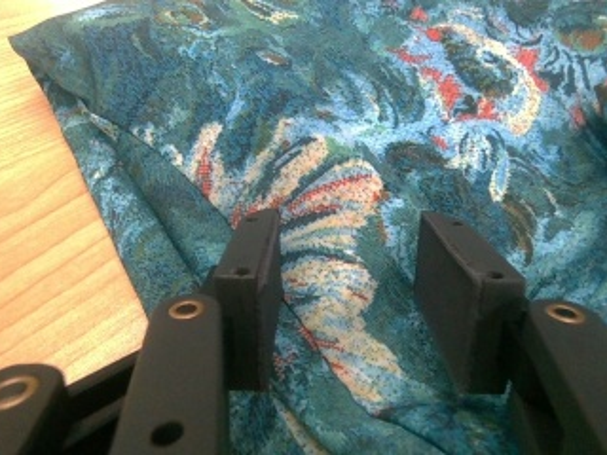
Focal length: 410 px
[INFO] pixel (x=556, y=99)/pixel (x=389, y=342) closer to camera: pixel (x=389, y=342)
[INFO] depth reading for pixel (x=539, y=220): 10.2 cm
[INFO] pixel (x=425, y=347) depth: 8.8 cm
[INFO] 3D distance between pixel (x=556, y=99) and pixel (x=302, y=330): 12.2 cm
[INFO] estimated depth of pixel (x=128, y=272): 10.2 cm
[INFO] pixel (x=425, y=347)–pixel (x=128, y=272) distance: 7.3 cm
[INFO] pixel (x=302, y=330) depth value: 8.8 cm
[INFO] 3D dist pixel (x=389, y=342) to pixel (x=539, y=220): 5.1 cm
